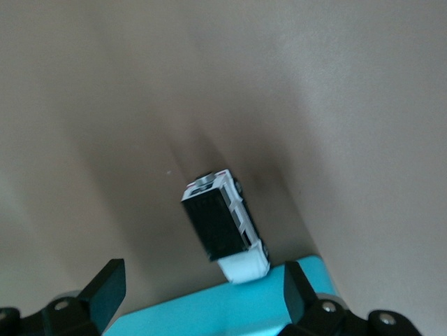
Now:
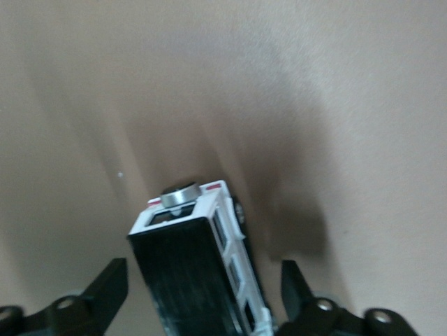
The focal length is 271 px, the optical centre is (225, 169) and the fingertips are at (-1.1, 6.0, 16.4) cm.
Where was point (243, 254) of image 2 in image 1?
[242, 208]
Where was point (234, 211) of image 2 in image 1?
[234, 185]
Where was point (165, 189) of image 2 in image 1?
[197, 177]
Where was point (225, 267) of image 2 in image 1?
[230, 212]
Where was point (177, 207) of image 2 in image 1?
[204, 185]
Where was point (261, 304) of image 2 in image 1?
[255, 235]
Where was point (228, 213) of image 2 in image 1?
[231, 186]
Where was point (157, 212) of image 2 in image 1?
[193, 189]
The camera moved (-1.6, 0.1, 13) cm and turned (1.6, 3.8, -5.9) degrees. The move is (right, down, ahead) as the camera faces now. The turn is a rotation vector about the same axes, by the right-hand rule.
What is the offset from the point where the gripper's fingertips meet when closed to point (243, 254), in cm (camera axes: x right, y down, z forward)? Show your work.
In image 1: (242, 208)
Lens distortion: small
Corrected for the turn = (242, 208) rotated by (-1.6, -3.8, 5.9) degrees = (220, 216)
Shift in y = 216 − 254 = -38 px
Pixels from centre = 216 − 169 = 47 px
Depth = (focal length × move down − pixels from centre × move ahead) ÷ shift = (271 × 0.1 − 47 × 13) ÷ (-38) = (27.1 − 611) ÷ (-38) = -583.9 ÷ (-38) = 15.4 cm
Right of the camera = (x − centre x) × depth ÷ focal length = (243 − 225) × 15.4 ÷ 271 = 1.0 cm
Down from the camera = (y − centre y) × depth ÷ focal length = (254 − 169) × 15.4 ÷ 271 = 4.8 cm
Offset = (right, down, depth) − fingertips = (1.0, 4.8, 15.4) − (-1.1, 6.0, 16.4) = (2.1, -1.2, -1.0) cm
Between the fingers? maybe
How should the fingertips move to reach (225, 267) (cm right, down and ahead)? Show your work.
In image 1: (230, 212)
Lens distortion: small
Corrected for the turn = (230, 212) rotated by (-1.6, -3.8, 5.9) degrees = (207, 219)
Shift in y = 219 − 267 = -48 px
Pixels from centre = 219 − 169 = 50 px
Depth = (focal length × move down − pixels from centre × move ahead) ÷ shift = (271 × 0.1 − 50 × 13) ÷ (-48) = (27.1 − 650) ÷ (-48) = -622.9 ÷ (-48) = 13.0 cm
Right of the camera = (x − centre x) × depth ÷ focal length = (225 − 225) × 13.0 ÷ 271 = 0.0 cm
Down from the camera = (y − centre y) × depth ÷ focal length = (267 − 169) × 13.0 ÷ 271 = 4.7 cm
Offset = (right, down, depth) − fingertips = (0.0, 4.7, 13.0) − (-1.1, 6.0, 16.4) = (1.1, -1.3, -3.4) cm
Between the fingers? maybe
